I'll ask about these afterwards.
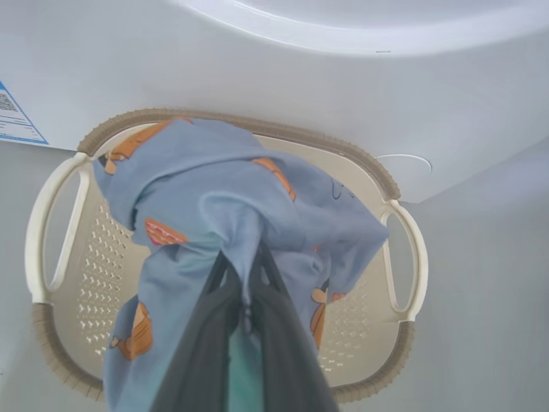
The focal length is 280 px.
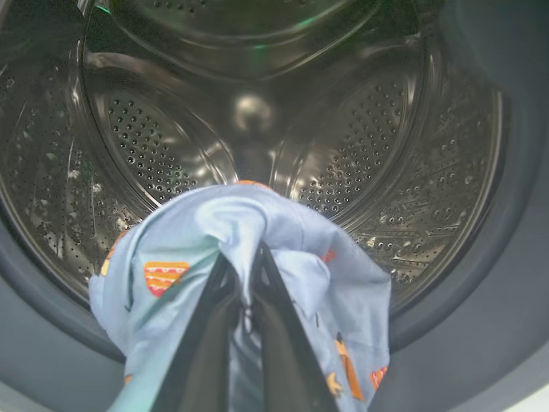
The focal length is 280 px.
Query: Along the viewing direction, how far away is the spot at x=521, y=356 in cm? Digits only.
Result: 12.3
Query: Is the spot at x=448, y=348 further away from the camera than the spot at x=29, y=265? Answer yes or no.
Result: No.
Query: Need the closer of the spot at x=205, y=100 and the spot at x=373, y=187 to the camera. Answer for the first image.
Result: spot at x=205, y=100
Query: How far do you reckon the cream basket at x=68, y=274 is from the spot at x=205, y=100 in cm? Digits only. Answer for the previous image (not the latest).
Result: 17.4
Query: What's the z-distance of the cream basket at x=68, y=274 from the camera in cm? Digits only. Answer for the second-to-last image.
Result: 18.7
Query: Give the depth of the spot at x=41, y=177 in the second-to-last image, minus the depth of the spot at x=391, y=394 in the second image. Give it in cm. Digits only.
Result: 14.7
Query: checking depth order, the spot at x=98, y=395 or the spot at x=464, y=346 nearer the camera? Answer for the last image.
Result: spot at x=464, y=346
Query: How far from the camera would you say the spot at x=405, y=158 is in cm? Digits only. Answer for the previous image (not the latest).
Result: 33.4
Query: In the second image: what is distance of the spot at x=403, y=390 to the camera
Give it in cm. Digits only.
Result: 16.7
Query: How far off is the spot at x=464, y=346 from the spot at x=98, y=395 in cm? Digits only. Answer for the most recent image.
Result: 22.3
